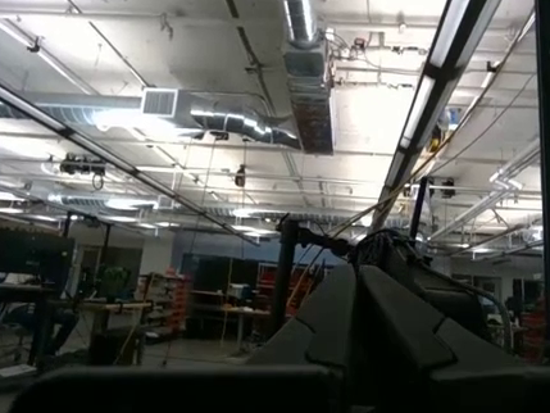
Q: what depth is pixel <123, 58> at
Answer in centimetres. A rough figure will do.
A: 338
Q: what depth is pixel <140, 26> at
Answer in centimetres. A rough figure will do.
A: 302
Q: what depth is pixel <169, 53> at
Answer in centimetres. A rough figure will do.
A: 326
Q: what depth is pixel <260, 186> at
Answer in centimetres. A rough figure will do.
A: 561
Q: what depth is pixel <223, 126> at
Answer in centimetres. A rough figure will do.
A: 355
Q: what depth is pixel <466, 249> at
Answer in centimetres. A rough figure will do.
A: 486
